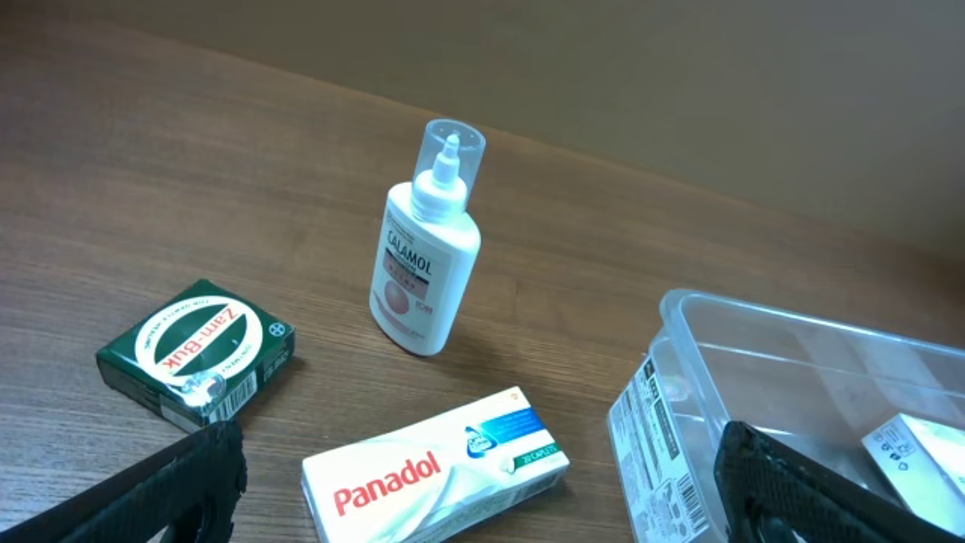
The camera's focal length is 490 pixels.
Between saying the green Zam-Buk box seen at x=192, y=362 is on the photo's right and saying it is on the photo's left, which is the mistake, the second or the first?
the first

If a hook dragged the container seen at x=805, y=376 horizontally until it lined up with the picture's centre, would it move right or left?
left

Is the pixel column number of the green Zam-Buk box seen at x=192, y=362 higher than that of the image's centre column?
no

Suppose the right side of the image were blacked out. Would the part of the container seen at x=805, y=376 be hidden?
yes

